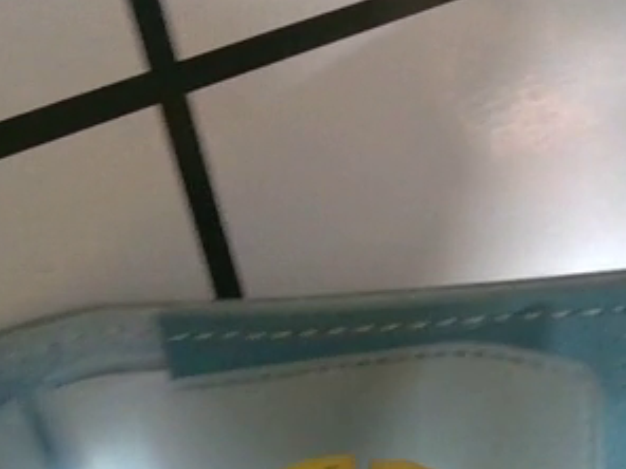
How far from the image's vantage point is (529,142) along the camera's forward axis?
0.422ft

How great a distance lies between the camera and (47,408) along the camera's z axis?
0.317 feet

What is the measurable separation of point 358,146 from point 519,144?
0.097ft

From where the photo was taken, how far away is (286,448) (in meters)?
0.102

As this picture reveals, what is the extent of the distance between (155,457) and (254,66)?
0.159 feet

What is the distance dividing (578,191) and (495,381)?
0.052m

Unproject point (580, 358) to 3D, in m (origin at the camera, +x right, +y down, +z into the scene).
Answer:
(0.031, 0.014, 0.097)

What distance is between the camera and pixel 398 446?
0.334ft

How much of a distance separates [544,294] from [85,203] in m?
0.054

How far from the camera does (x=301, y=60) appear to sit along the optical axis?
0.344ft

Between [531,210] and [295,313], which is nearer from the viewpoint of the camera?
[295,313]

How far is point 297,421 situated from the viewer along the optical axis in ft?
0.330

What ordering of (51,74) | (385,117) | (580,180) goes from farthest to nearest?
(580,180) → (385,117) → (51,74)

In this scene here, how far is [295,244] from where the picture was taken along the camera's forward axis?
114 millimetres

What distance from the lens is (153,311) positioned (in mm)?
98

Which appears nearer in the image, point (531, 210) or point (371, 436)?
point (371, 436)

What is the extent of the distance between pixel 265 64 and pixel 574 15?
5.2cm

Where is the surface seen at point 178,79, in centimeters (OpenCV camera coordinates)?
(-1.6, -1.8, 9.8)

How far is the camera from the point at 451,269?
130 millimetres

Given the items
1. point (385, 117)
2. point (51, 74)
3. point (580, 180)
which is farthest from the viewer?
point (580, 180)

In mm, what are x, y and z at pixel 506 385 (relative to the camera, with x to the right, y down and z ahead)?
(23, 18, 98)
